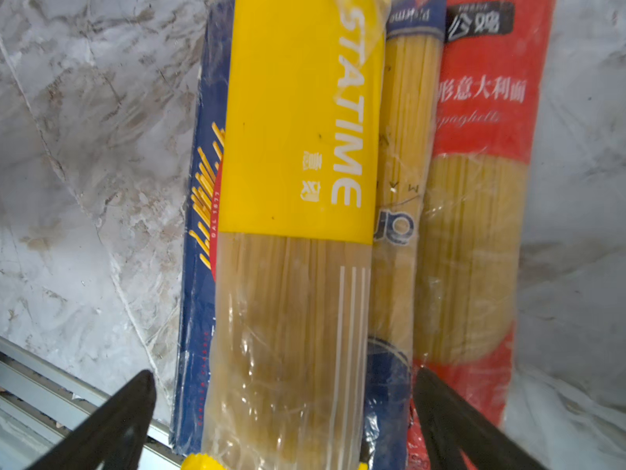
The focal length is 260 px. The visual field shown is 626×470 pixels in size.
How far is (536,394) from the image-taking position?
0.175 metres

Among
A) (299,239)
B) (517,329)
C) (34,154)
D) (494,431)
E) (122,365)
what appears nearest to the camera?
(494,431)

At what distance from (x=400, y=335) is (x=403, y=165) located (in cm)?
8.4

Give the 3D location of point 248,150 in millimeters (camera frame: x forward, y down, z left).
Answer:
(124, -38, 32)

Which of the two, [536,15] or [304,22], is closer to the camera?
[304,22]

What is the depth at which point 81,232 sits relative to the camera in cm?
23.5

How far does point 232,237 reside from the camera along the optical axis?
124 mm

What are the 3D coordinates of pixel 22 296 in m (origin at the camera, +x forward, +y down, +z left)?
(0.242, 0.059, 0.300)

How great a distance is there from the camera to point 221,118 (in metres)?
0.151

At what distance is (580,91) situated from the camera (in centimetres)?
18.3

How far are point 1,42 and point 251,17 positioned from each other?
385 millimetres

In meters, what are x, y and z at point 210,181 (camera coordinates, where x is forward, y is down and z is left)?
(0.152, -0.030, 0.062)

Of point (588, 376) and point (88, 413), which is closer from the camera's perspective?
point (588, 376)

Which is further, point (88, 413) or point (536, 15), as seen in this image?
point (88, 413)

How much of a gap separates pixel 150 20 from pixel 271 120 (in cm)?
23.1

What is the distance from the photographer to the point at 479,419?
0.245 ft

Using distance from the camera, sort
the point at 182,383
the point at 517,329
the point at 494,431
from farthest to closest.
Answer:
the point at 517,329 → the point at 182,383 → the point at 494,431

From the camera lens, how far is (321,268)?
12.0 cm

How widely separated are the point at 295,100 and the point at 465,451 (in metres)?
0.133

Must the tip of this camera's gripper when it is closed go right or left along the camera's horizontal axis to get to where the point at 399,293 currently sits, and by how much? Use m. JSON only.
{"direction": "right", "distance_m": 0.056}

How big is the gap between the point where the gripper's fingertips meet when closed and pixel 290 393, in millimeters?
23

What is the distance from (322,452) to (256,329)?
5.5cm

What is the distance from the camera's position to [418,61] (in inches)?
6.01

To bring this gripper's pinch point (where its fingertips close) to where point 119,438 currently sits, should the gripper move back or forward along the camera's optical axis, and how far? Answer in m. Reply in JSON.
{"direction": "back", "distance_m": 0.024}

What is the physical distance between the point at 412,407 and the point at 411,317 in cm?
4.7

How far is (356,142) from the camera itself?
0.128 metres

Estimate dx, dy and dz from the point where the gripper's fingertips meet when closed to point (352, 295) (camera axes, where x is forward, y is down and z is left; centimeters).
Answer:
(2.7, -2.4, -2.8)
